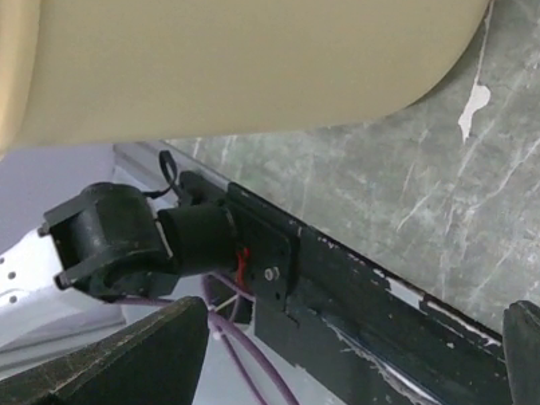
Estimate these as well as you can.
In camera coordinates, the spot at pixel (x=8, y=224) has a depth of 0.743 m.
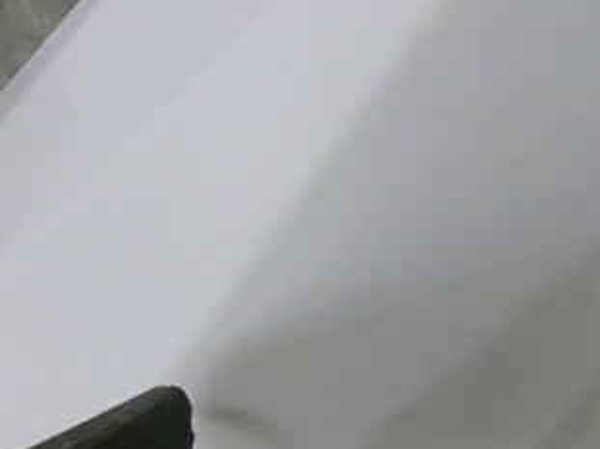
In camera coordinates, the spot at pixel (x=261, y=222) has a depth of 0.152 m.
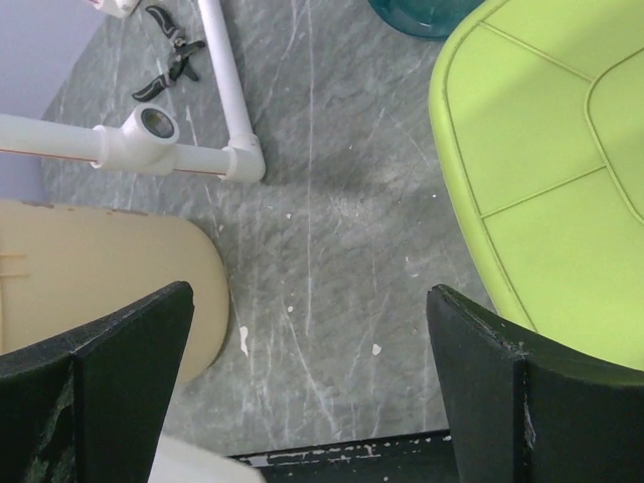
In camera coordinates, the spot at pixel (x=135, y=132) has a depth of 0.330 m.
